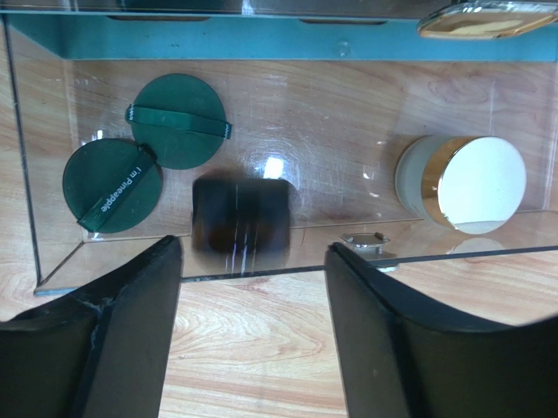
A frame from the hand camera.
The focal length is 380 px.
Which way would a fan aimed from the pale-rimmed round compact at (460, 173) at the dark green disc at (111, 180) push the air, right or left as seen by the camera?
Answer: Left.
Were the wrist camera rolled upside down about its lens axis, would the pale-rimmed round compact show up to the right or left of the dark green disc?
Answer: Left.
